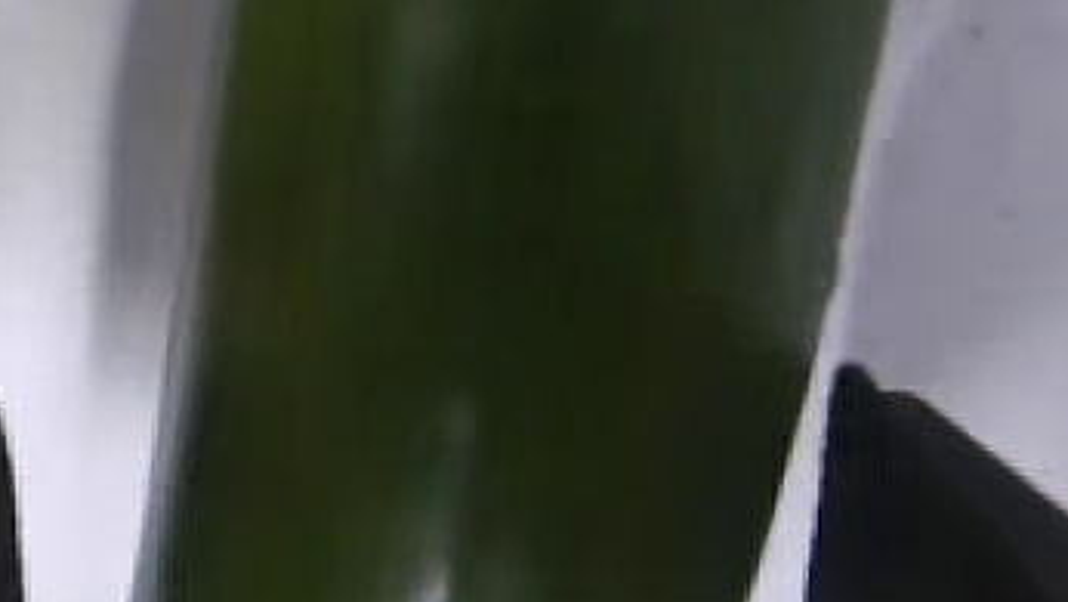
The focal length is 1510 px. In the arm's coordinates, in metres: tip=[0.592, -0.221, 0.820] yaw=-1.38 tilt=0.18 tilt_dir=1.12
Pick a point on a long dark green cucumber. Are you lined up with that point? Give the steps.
Long dark green cucumber: at (523, 177)
Where the gripper would land: (418, 499)
Offset right in the picture: about 0.009 m
Offset up in the picture: about 0.032 m
Picture right, in the arm's axes = (cos(yaw), sin(yaw)) = (cos(-1.38), sin(-1.38)) = (0.190, -0.982)
Picture up, in the arm's axes = (-sin(yaw), cos(yaw)) = (0.982, 0.190)
Move = offset right * picture right + offset up * picture up = 0.009 * (0.190, -0.982) + 0.032 * (0.982, 0.190) = (0.033, -0.003) m
Goal = tip + move = (0.592, -0.221) + (0.033, -0.003) = (0.625, -0.224) m
Distance to move = sqrt(0.033^2 + (-0.003)^2) = 0.033 m
Lined up (within 0.02 m)? 0.033 >= 0.02, so no
